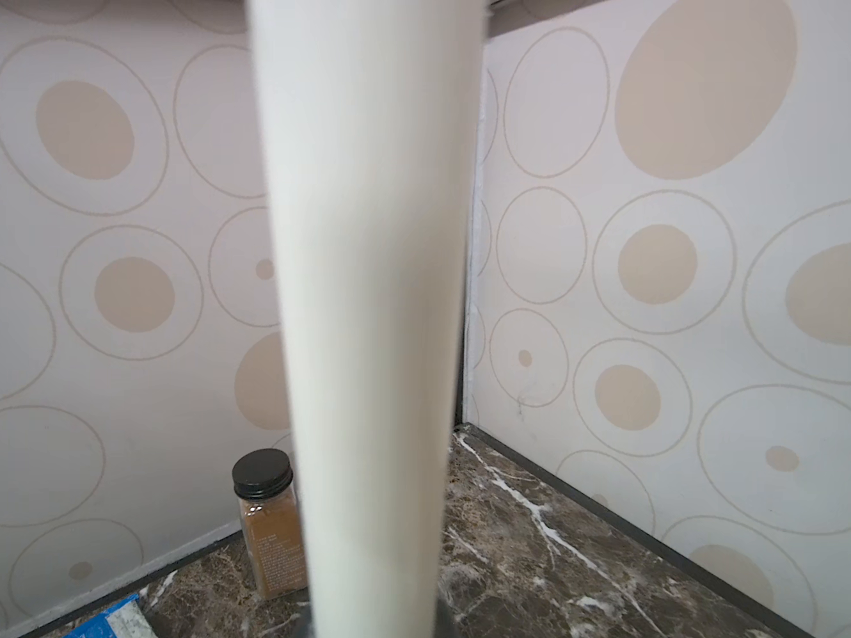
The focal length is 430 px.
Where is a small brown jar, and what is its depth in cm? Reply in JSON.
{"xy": [263, 468], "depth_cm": 31.4}
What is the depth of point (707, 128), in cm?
29.0
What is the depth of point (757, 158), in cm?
27.4
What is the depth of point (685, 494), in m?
0.367
